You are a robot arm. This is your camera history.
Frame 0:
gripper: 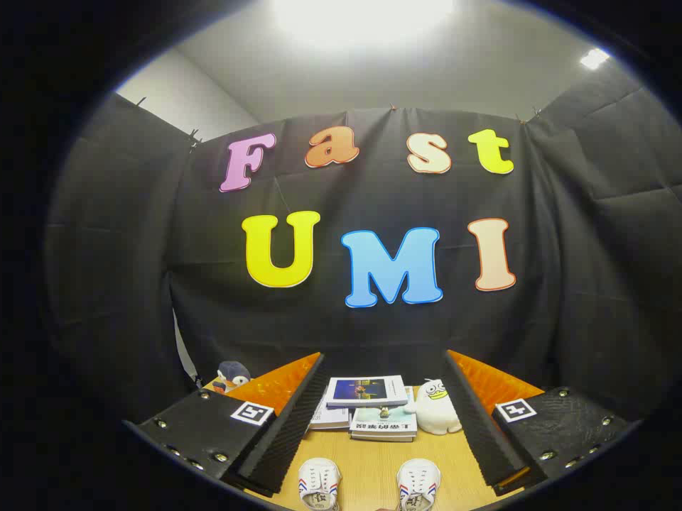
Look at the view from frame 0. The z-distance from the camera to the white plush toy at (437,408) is 40.9 centimeters.
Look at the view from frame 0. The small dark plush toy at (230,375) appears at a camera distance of 53.4 centimeters.
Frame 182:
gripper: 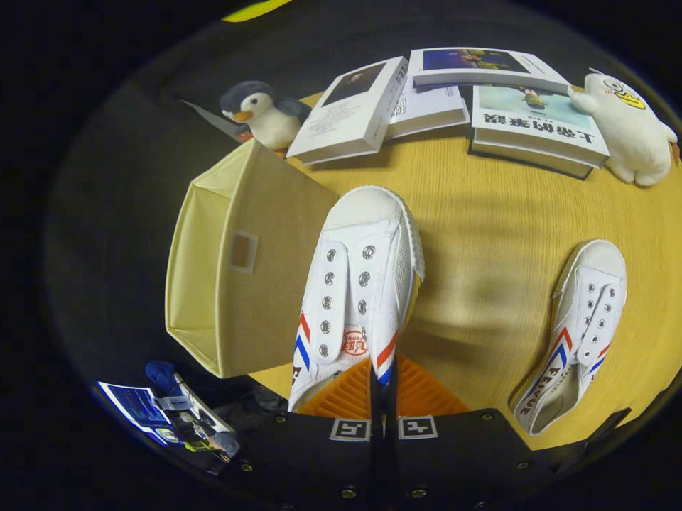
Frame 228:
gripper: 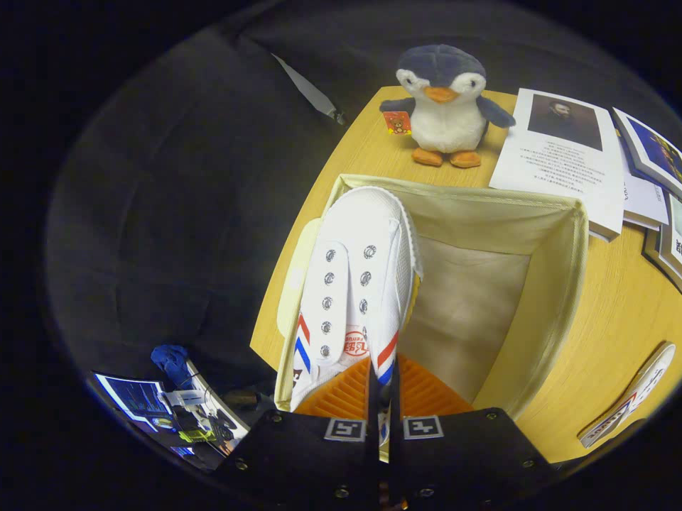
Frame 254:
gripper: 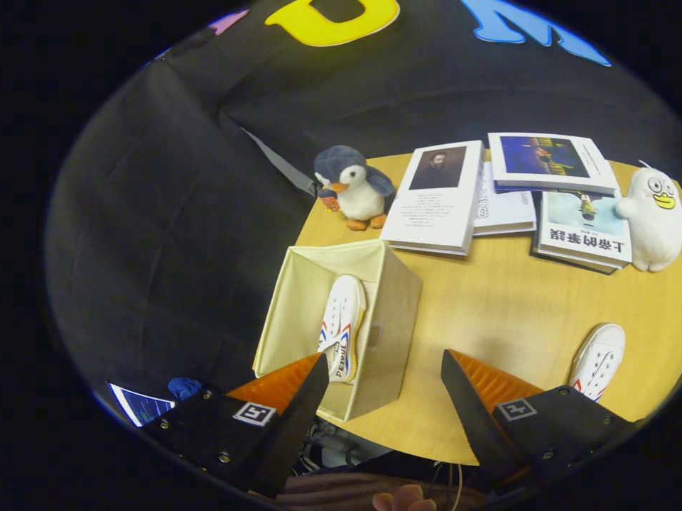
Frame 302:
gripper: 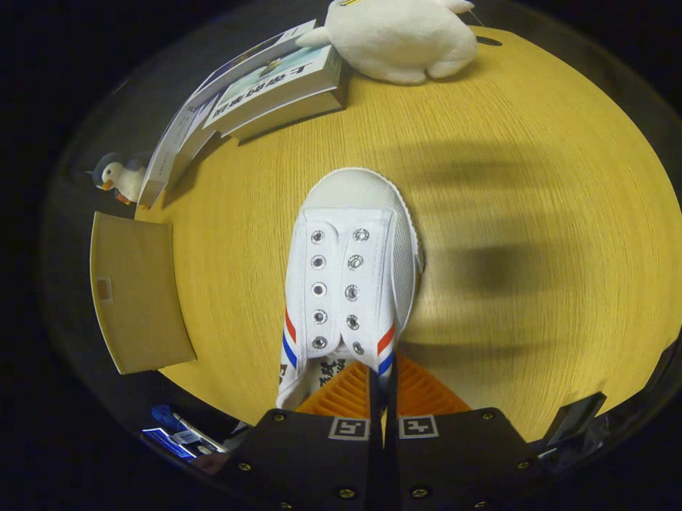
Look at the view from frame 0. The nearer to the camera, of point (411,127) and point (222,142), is point (411,127).
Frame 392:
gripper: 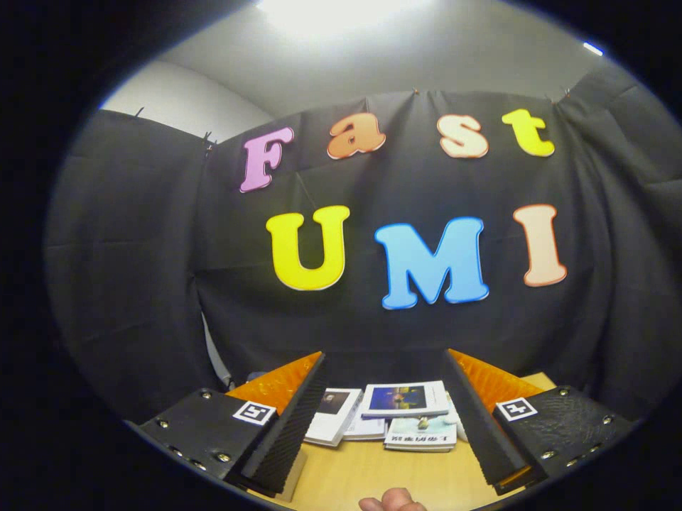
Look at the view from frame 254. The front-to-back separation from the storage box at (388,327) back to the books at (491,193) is 5.4 centimeters.
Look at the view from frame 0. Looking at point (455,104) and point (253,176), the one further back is point (455,104).
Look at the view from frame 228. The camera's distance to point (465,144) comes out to 25.6 centimeters.
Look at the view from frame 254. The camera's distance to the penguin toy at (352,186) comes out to 43.8 centimeters.
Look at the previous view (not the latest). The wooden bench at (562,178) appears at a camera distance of 12.0 centimeters.
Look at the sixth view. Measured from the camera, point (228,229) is 102.2 centimeters away.
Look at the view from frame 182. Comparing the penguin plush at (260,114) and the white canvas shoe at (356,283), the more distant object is the penguin plush.
